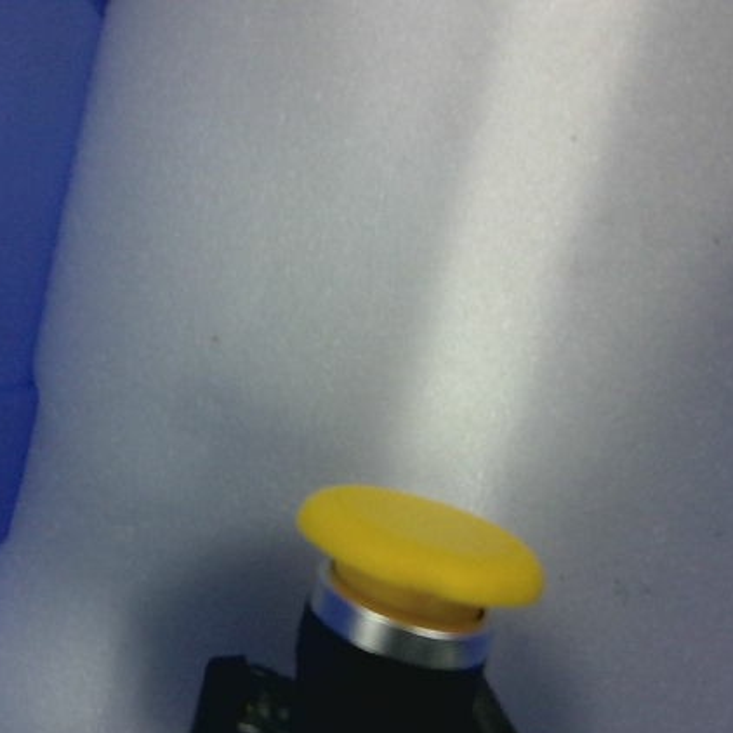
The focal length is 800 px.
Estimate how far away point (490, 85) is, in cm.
15.3
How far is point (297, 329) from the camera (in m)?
0.16
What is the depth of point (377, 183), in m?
0.16
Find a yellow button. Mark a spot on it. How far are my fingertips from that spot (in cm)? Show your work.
Where the fingertips would meet: pixel (342, 713), depth ≈ 16.0 cm
Yellow button: pixel (426, 563), depth ≈ 12.9 cm
Forward = object depth - fingertip depth = 12.9 - 16.0 = -3.1 cm
Right of the fingertips ≈ 1.1 cm
Down from the fingertips ≈ -3.6 cm
Total distance = √(forward² + right² + down²) = √((-3.1)² + 1.1² + (-3.6)²) = 4.9 cm
